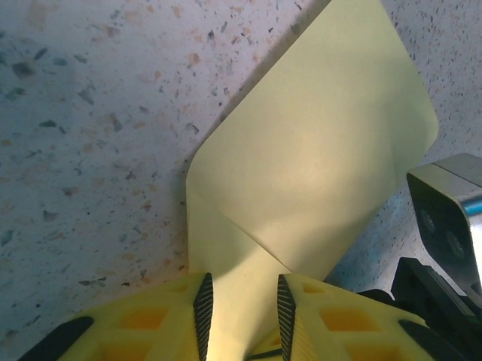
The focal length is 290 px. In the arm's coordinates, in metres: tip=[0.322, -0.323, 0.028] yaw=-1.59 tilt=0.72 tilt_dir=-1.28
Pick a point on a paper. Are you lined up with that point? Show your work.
Paper: at (291, 177)
Going straight down, the gripper lands at: (217, 266)
Gap right in the image ≈ 0.035 m
Gap up in the image ≈ 0.028 m
Image right, in the arm's axes = (cos(yaw), sin(yaw)) = (cos(-1.59), sin(-1.59)) = (-0.019, -1.000)
Image up, in the arm's axes = (-sin(yaw), cos(yaw)) = (1.000, -0.019)
Move = gap right · image right + gap up · image up = 0.035 · (-0.019, -1.000) + 0.028 · (1.000, -0.019) = (0.027, -0.036) m
New position = tip + move = (0.322, -0.323) + (0.027, -0.036) = (0.349, -0.359) m
Length of the move = √(0.027² + (-0.036)²) = 0.045 m
Lined up (within 0.02 m)? 0.045 ≥ 0.02, so no
